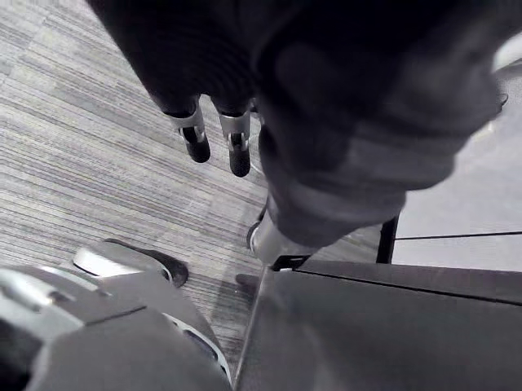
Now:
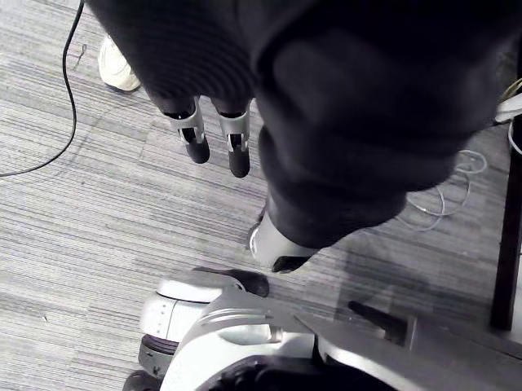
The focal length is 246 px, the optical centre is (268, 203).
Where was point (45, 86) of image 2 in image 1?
out of view
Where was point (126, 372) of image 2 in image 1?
out of view
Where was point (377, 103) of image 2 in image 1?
on the gripper
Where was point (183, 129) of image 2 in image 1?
on the gripper
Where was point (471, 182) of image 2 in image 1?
hidden
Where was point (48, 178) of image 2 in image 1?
out of view
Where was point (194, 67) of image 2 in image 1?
on the gripper
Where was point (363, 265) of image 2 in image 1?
hidden
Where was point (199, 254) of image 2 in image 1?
[58, 211]
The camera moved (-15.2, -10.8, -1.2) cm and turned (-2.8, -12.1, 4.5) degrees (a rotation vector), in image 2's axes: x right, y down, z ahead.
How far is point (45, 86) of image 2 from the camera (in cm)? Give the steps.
Match in image 1: out of view, so can't triangulate
Depth ≈ 59.2 cm
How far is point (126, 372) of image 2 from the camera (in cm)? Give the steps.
Match in image 1: out of view, so can't triangulate
Depth ≈ 57.7 cm
